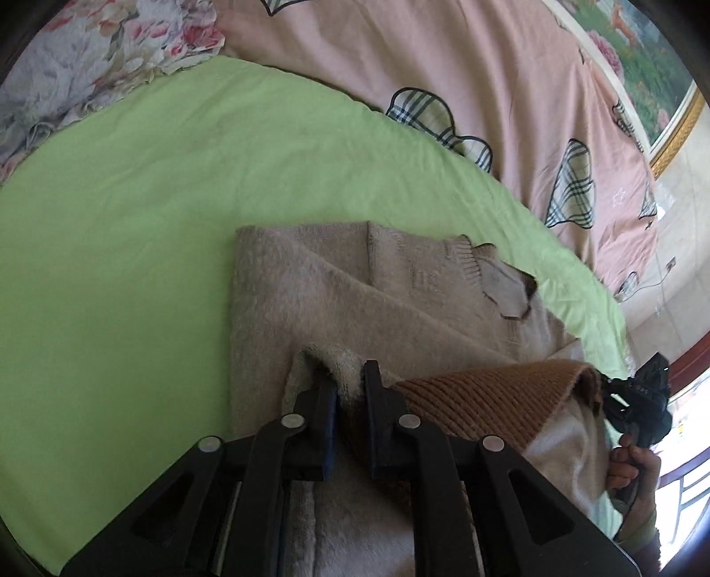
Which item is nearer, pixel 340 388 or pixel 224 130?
pixel 340 388

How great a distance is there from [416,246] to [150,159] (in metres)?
0.217

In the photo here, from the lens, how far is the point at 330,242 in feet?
0.565

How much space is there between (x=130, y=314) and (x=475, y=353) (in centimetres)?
21.3

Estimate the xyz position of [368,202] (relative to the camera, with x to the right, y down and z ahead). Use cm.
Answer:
(1.5, -7.8, 21.7)

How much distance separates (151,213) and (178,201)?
0.77 inches

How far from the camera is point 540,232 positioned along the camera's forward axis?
1.372ft

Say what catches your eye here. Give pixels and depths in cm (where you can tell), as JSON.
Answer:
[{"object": "brown ribbed hem", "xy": [488, 399]}, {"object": "small beige knit sweater", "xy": [346, 292], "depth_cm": 15.4}, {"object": "green bedsheet", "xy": [132, 248], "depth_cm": 11.2}]

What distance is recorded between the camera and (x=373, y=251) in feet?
0.594

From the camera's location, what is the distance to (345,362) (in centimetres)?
10.7

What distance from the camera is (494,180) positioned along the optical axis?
1.241 feet

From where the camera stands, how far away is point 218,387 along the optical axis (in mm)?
107

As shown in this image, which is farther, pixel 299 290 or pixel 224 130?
pixel 224 130

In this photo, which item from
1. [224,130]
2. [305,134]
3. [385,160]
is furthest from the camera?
[385,160]

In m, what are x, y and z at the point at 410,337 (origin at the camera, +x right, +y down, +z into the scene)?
(0.036, 0.025, 0.160)

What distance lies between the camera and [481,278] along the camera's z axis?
23.8 cm

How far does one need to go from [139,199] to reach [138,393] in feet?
0.382

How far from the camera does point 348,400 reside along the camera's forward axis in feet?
0.319
